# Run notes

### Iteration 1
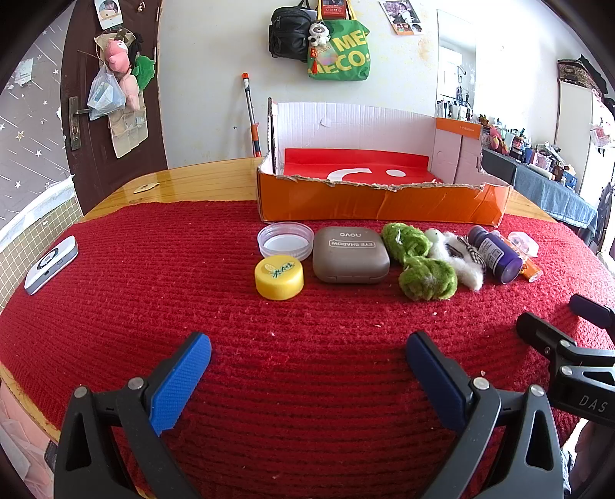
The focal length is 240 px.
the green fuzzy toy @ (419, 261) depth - 130 millimeters

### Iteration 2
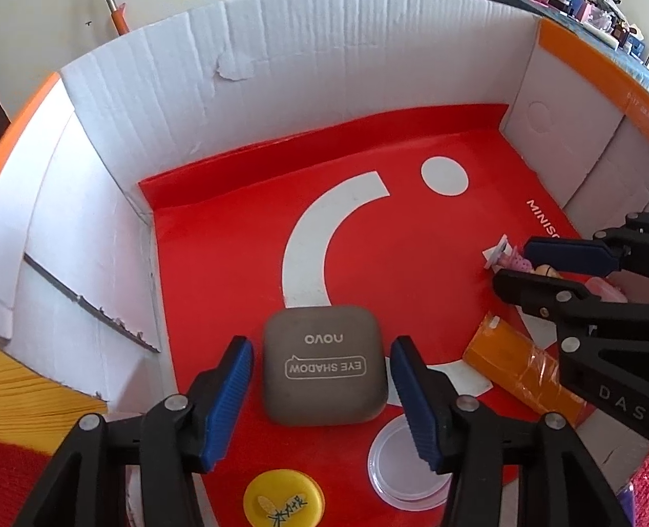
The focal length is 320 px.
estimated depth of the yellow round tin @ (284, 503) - 89 millimeters

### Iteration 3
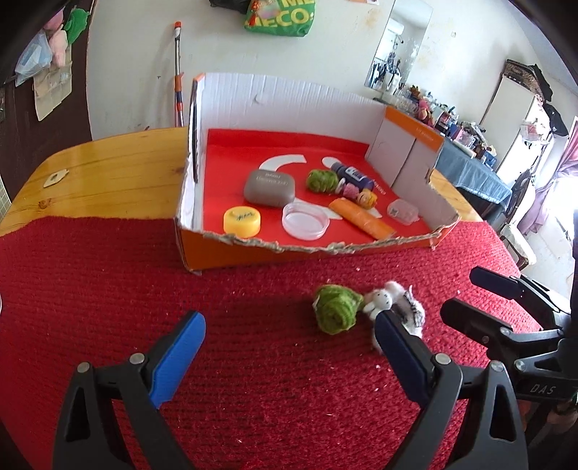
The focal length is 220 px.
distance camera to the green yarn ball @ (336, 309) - 130 millimeters
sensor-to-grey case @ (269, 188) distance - 201 millimeters
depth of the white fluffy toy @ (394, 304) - 158 millimeters
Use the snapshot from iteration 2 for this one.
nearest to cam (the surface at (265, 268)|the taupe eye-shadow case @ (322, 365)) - The taupe eye-shadow case @ (322, 365)
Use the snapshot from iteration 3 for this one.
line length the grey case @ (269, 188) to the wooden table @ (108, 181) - 214 millimeters
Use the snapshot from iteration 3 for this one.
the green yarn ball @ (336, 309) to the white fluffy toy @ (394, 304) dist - 62 millimeters
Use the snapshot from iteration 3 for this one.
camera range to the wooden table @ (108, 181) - 202 millimeters
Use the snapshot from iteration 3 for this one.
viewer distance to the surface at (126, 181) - 208 millimeters
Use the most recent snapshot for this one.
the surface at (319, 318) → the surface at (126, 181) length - 263 millimeters
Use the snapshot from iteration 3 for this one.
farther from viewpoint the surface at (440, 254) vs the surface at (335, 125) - The surface at (335, 125)
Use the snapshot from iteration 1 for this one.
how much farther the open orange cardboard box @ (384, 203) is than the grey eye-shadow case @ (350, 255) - 47 millimeters
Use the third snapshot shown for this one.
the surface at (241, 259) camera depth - 150 millimeters
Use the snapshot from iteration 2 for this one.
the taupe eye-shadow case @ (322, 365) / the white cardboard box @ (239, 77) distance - 133 millimeters
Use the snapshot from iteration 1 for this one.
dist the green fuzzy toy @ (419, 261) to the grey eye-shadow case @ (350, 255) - 42 millimeters
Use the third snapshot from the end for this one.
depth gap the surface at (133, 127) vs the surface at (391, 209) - 639 millimeters
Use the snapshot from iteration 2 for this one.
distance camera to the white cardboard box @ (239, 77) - 127 millimeters
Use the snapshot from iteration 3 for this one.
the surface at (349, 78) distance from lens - 1018 millimeters
